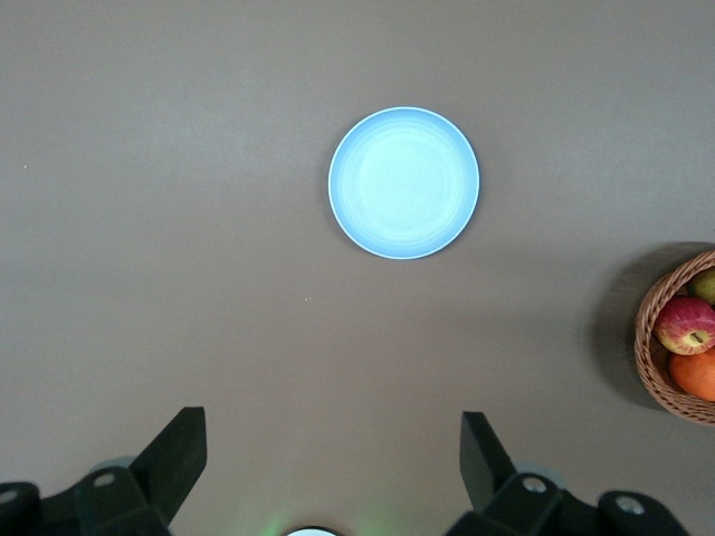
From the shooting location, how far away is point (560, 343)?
624 millimetres

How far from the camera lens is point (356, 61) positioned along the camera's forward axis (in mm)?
569

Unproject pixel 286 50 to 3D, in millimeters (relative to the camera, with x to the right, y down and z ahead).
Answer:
(-99, -295, 572)

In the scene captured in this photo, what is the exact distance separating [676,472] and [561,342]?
0.905 ft

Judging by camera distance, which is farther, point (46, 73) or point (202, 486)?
point (202, 486)

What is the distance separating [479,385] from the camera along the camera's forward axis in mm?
644

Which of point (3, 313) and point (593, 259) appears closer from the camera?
point (593, 259)

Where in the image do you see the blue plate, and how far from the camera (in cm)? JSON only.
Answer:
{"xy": [402, 184], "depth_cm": 58.9}

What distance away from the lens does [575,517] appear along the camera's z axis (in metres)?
0.101

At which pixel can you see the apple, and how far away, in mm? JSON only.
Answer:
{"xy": [687, 324], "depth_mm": 529}

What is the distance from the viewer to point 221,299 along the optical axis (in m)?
0.644

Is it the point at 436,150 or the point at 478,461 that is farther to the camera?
the point at 436,150

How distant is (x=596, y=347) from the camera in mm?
622

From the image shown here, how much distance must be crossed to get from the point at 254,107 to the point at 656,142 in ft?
1.762

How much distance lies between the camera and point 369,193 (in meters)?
0.594

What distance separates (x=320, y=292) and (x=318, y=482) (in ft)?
1.036

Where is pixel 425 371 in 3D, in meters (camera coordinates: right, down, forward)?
(0.095, 0.147, 0.645)

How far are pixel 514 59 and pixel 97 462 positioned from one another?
2.894 feet

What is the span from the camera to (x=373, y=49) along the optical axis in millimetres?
565
